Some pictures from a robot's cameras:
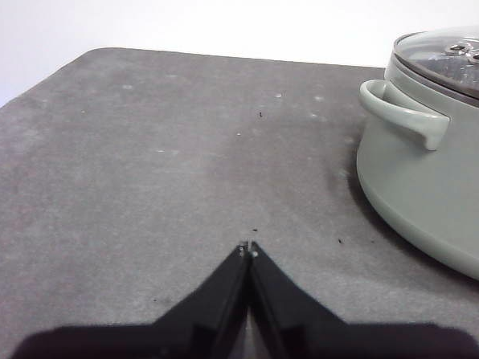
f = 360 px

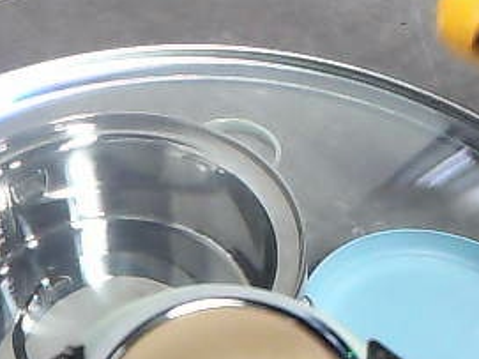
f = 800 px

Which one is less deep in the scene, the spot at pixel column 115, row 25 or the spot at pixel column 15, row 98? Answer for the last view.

The spot at pixel column 15, row 98

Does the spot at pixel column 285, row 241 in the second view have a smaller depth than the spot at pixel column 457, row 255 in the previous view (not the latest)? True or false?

False

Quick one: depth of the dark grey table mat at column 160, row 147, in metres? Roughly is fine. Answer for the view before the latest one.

0.42 metres

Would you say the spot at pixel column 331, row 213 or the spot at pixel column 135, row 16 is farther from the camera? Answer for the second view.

The spot at pixel column 135, row 16

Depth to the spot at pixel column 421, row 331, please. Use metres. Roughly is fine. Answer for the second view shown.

0.59 metres

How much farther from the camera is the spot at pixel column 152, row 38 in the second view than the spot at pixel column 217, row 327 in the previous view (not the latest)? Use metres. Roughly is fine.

0.78 metres

